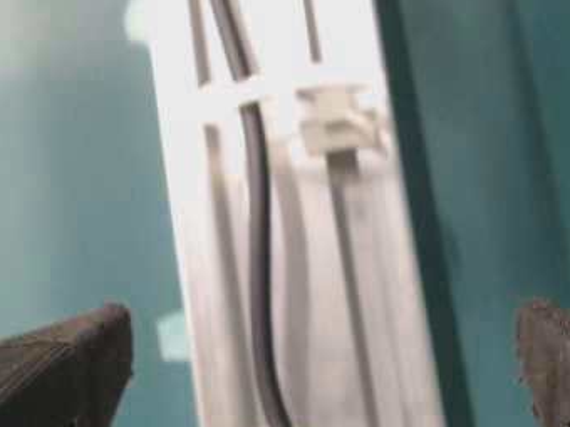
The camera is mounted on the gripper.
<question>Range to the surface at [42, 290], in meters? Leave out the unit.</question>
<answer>0.306</answer>
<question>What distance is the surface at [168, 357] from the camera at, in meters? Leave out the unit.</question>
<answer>0.298</answer>
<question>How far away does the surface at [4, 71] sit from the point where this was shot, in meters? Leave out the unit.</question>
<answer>0.323</answer>
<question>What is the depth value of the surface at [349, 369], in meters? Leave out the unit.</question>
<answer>0.269</answer>
